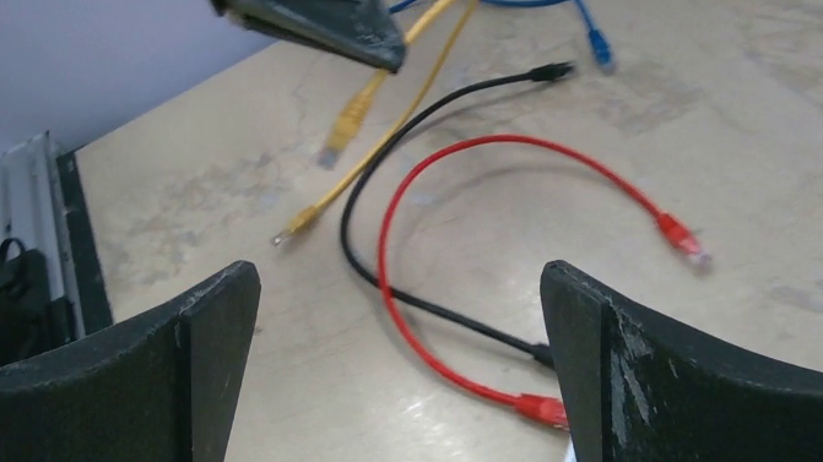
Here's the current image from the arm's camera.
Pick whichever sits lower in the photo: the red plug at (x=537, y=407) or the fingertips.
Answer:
the red plug at (x=537, y=407)
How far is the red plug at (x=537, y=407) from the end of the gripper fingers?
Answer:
around 17.3 cm
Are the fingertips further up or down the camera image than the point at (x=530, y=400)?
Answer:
up
